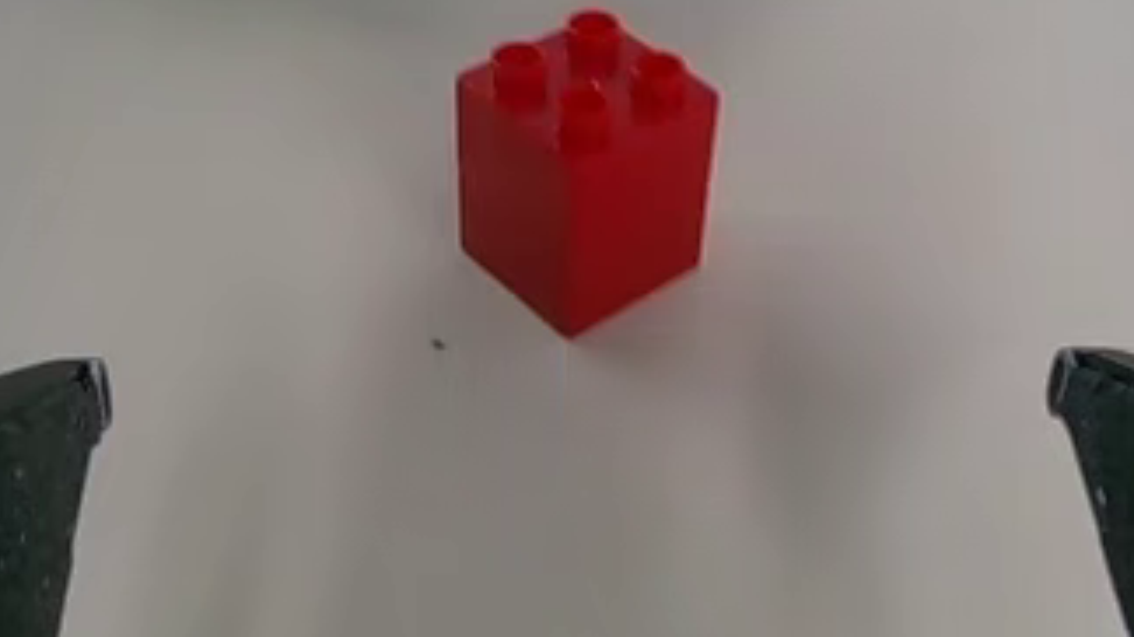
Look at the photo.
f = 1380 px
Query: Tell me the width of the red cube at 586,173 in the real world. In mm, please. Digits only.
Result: 44
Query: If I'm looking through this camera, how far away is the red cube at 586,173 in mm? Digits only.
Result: 215
